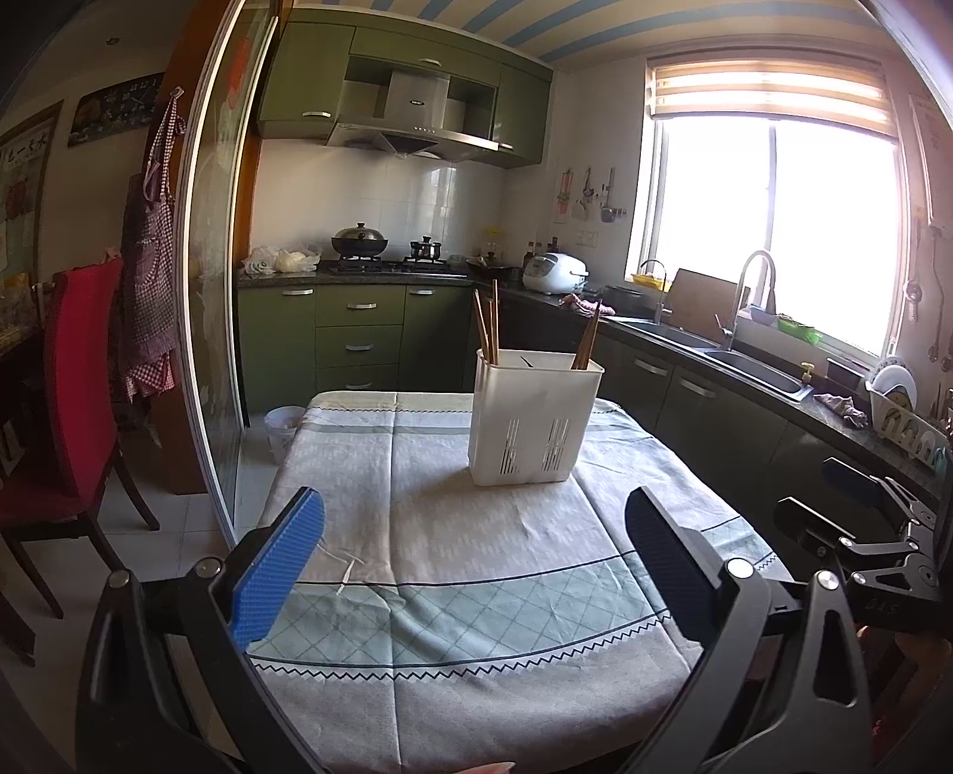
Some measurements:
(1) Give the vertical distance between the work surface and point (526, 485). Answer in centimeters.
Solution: 0.0 cm
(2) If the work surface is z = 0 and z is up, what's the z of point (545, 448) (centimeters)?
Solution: 5.5 cm
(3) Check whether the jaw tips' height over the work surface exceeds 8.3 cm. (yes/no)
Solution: yes
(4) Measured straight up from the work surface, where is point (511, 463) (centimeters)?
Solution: 3.6 cm
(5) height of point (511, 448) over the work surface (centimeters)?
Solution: 5.6 cm
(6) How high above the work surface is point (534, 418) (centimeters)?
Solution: 9.7 cm
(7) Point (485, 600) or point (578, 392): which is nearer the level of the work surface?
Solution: point (485, 600)
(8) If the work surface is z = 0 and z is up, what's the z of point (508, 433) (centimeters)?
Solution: 7.7 cm
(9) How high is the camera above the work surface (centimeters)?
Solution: 27.6 cm
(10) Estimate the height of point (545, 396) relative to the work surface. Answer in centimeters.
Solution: 12.5 cm
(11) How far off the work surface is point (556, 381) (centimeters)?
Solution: 14.4 cm
